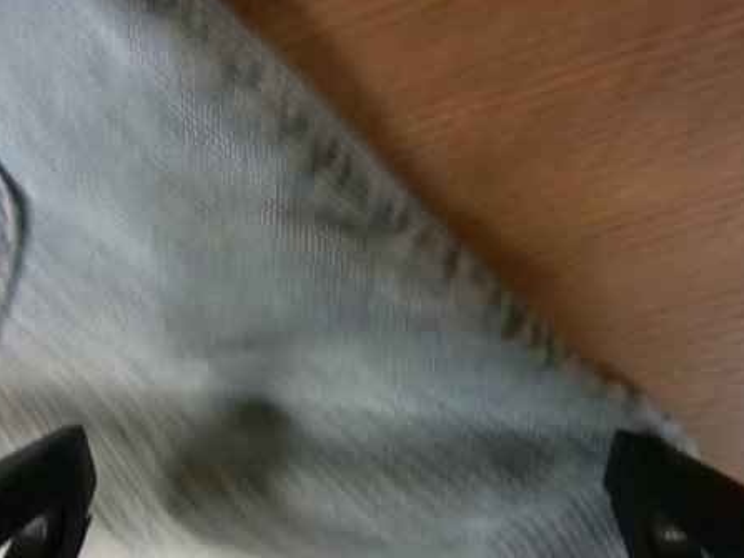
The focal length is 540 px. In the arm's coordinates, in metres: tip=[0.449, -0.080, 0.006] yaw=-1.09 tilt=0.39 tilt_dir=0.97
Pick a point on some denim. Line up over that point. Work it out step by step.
Denim: at (213, 297)
Going straight down, the gripper lands at: (374, 424)
Error right in the picture ≈ -0.034 m
Error up in the picture ≈ 0.024 m
Picture right, in the arm's axes = (cos(yaw), sin(yaw)) = (cos(-1.09), sin(-1.09)) = (0.462, -0.887)
Picture up, in the arm's axes = (-sin(yaw), cos(yaw)) = (0.887, 0.462)
Move = error right * picture right + error up * picture up = -0.034 * (0.462, -0.887) + 0.024 * (0.887, 0.462) = (0.006, 0.041) m
Target = tip + move = (0.449, -0.080) + (0.006, 0.041) = (0.455, -0.039) m
Length of the move = sqrt(0.006^2 + 0.041^2) = 0.041 m
Lined up before the move (within 0.02 m)? 0.041 >= 0.02, so no
